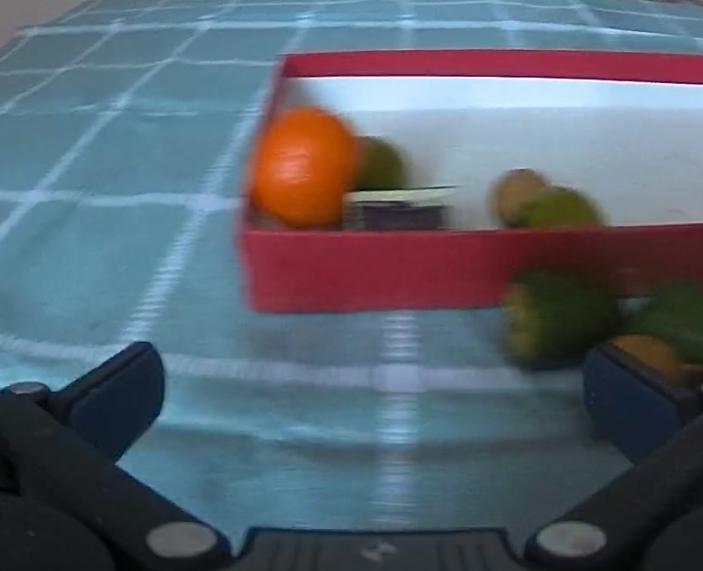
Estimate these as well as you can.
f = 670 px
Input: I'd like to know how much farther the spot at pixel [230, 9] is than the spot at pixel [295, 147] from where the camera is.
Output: 405 mm.
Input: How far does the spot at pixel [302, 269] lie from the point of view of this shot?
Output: 215 mm.
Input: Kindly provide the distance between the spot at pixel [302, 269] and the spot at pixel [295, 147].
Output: 40 mm.
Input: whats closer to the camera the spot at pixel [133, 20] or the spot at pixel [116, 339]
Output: The spot at pixel [116, 339].
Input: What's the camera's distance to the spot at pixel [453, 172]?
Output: 305 mm.
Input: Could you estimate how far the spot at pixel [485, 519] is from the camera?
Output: 158 mm.
